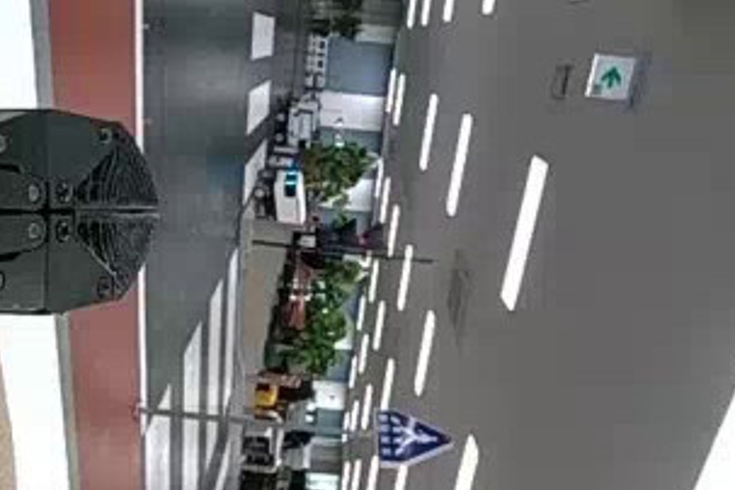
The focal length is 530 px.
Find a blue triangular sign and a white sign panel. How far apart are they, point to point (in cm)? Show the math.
Blue triangular sign: at (411, 437), depth: about 328.4 cm
White sign panel: at (614, 76), depth: about 279.5 cm
Offset across the image: about 237.5 cm
Depth offset = 328.4 - 279.5 = 48.9 cm
Total distance = sqrt(offset across the image^2 + depth offset^2) = sqrt(237.5^2 + 48.9^2) = 242.5 cm
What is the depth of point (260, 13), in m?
6.807
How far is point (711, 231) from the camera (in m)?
2.190
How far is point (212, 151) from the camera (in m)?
4.831
